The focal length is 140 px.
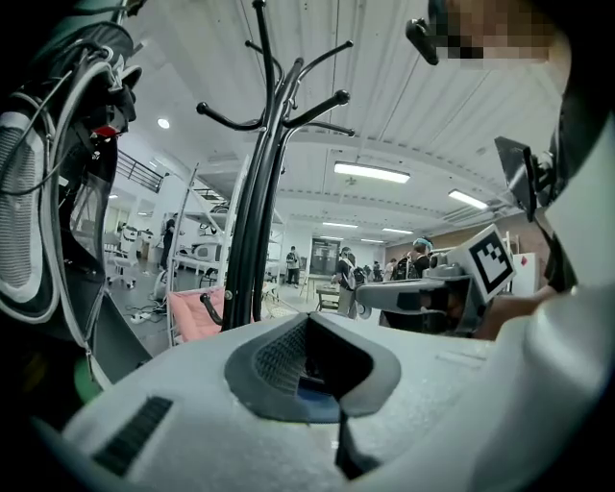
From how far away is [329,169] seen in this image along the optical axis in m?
2.66

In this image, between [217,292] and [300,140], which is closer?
[217,292]

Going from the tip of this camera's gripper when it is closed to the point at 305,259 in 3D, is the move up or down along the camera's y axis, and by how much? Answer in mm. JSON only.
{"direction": "down", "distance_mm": 449}

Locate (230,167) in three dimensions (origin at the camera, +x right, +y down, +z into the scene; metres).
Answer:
(-0.730, -0.711, 1.182)

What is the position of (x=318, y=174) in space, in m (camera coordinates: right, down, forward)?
(0.223, -1.435, 2.855)

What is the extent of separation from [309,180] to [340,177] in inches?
27.28

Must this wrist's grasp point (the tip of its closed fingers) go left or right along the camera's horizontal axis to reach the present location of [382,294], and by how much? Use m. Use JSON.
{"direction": "right", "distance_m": 0.077}

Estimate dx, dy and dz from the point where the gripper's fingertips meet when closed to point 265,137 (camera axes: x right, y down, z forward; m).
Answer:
(-0.073, -0.215, 0.080)

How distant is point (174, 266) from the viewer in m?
1.08

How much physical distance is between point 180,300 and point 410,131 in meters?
2.93

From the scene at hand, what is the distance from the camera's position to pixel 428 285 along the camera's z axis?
12.3 centimetres

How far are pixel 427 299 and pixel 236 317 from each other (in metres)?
0.23

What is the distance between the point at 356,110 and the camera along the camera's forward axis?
1344 mm

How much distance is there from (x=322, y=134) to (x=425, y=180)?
2.24 metres

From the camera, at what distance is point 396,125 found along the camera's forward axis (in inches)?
55.34

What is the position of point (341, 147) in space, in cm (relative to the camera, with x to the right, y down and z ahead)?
(47.2, -134.1, 179.3)

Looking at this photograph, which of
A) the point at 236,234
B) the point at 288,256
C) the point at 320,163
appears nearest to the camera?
the point at 236,234

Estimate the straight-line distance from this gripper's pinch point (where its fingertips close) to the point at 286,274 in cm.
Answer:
427.2

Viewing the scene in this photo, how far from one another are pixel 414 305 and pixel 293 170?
10.301 ft

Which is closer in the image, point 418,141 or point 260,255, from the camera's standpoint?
point 260,255

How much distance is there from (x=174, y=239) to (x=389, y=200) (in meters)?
4.37

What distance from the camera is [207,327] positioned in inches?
29.78

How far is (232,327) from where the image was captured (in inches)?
6.25

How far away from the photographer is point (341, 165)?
1942 millimetres

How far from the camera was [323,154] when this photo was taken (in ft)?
7.37

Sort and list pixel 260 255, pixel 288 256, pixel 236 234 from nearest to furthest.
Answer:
1. pixel 236 234
2. pixel 260 255
3. pixel 288 256

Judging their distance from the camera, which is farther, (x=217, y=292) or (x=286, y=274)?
(x=286, y=274)
